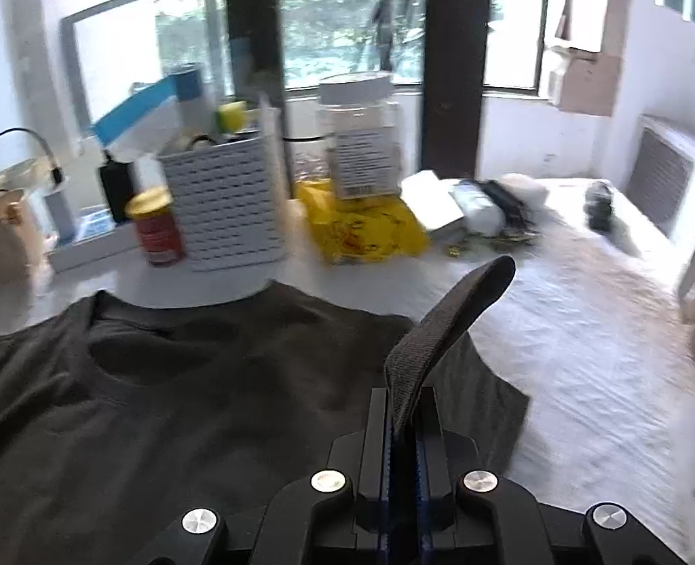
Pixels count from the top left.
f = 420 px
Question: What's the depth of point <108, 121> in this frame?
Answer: approximately 0.312 meters

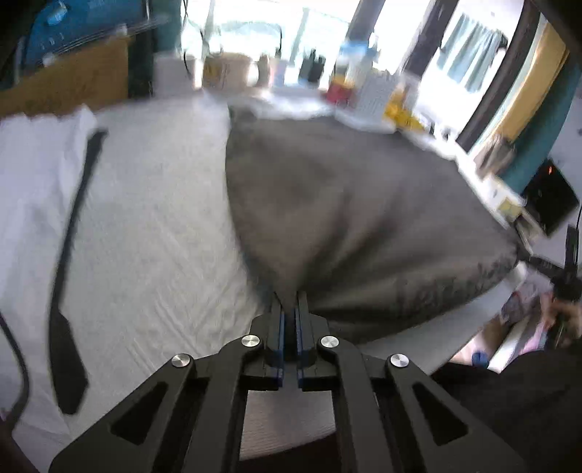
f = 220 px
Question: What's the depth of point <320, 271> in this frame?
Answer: approximately 0.155 meters

